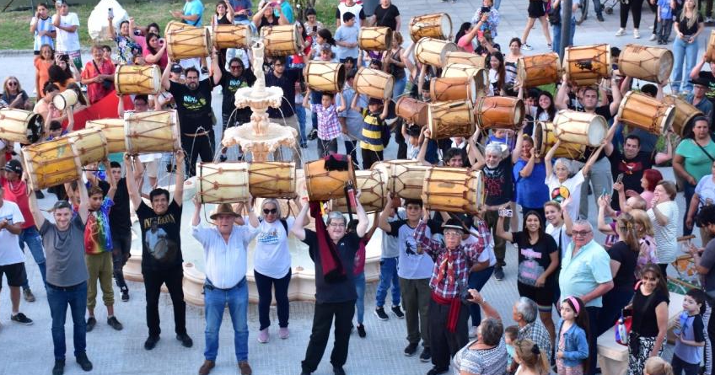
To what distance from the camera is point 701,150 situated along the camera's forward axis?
11.4 meters

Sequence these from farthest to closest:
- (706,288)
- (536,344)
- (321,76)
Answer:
(321,76), (706,288), (536,344)

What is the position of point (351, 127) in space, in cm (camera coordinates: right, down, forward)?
(-8, -74, 1361)

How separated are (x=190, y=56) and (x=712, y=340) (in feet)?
21.2

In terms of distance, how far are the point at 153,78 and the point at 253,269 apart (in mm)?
2508

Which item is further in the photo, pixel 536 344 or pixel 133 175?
pixel 133 175

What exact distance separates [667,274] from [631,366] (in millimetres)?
2270

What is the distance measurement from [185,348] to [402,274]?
2103 mm

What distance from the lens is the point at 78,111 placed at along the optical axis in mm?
13481

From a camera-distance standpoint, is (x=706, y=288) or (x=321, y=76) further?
(x=321, y=76)

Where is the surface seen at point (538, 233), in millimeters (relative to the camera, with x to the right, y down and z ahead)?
(1547, 397, 9445)

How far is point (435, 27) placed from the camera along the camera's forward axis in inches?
526

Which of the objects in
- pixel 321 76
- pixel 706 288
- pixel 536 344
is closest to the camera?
pixel 536 344

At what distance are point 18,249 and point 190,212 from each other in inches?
125

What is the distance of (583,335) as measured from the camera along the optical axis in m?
8.57

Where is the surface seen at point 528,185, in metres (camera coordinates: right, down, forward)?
(1.72, -0.02, 11.10)

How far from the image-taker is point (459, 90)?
11290mm

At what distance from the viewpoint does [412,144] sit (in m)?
12.0

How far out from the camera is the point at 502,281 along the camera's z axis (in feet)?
36.9

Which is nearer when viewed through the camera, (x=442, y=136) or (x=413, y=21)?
(x=442, y=136)

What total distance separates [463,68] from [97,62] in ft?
17.2

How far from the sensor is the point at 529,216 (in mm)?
9382

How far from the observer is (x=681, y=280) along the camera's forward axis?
1048 centimetres
